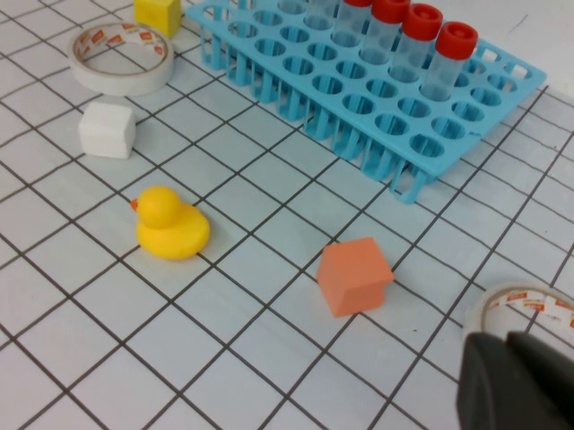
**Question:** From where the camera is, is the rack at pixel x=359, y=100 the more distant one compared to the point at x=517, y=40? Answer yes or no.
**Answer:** no

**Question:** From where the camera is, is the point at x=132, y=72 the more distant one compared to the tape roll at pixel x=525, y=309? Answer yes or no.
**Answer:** yes

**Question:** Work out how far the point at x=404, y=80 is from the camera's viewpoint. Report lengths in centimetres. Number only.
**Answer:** 47.6

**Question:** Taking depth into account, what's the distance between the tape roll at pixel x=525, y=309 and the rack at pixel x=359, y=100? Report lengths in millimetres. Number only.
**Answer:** 207

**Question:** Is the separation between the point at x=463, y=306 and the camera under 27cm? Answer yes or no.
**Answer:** no

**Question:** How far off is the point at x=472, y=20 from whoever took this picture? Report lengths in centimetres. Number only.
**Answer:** 60.3

